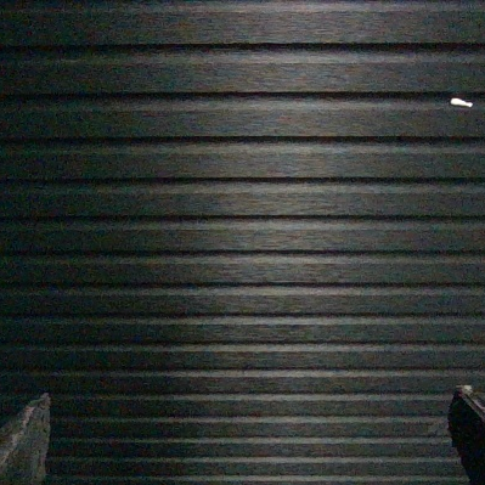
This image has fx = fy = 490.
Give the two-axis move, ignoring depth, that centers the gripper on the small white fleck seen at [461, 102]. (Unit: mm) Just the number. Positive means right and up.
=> [126, 32]
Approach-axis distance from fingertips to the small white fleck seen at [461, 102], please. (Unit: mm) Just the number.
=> 201
